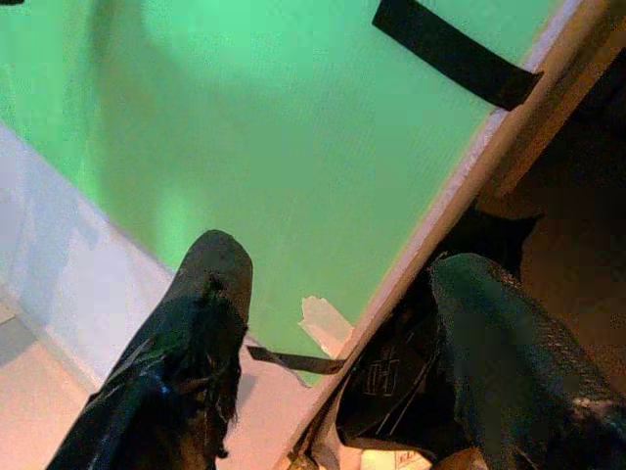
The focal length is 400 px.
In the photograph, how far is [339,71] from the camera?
212 millimetres

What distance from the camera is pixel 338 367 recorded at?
12.29 inches

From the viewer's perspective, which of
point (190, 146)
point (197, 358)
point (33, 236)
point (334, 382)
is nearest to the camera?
point (197, 358)

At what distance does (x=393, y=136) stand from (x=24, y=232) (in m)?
0.64

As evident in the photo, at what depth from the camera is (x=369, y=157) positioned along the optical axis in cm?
22.4

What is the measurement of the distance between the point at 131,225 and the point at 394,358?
36.1cm

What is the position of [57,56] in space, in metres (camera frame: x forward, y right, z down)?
(0.348, -0.226, -0.156)

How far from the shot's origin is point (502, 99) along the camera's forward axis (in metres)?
0.18

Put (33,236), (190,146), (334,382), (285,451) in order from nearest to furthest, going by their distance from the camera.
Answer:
(190,146) < (334,382) < (285,451) < (33,236)

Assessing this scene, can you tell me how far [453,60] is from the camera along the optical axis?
0.18 meters

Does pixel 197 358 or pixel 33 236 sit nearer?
pixel 197 358

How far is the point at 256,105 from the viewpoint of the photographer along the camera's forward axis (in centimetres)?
25.0

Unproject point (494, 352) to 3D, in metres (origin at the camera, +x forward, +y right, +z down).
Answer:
(0.072, 0.033, 0.022)

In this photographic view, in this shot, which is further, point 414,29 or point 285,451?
point 285,451

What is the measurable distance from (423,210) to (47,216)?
1.699ft

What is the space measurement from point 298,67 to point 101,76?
0.20 metres

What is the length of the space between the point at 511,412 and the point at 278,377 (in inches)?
12.81

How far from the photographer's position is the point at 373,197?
233 mm

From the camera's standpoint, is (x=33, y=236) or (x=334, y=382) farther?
(x=33, y=236)

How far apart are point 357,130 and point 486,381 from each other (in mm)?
169

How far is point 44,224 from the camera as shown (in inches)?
21.48

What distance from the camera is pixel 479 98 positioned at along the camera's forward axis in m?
0.18

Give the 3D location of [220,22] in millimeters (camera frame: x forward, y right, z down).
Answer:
(238, -56, -127)
